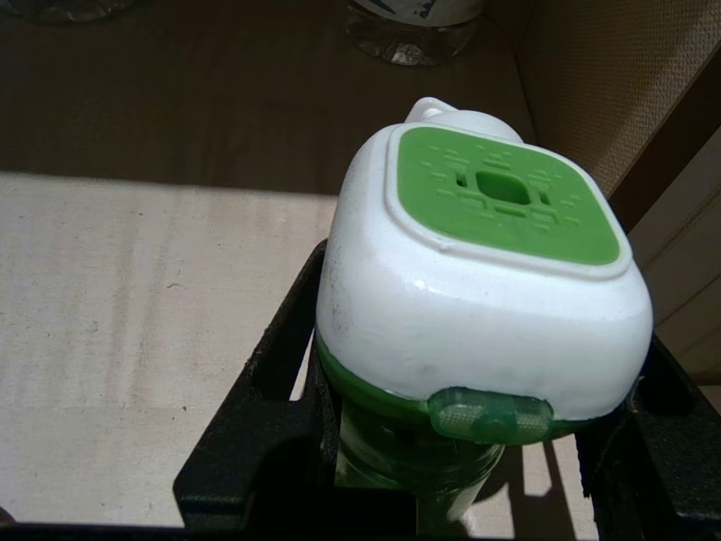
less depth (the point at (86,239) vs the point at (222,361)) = the point at (222,361)
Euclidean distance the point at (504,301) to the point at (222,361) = 135 mm
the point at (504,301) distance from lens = 61 mm
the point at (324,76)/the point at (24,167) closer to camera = the point at (24,167)
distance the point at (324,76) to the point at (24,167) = 137 mm
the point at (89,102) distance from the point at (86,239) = 72 mm
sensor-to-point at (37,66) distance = 242 mm
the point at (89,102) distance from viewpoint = 235 mm
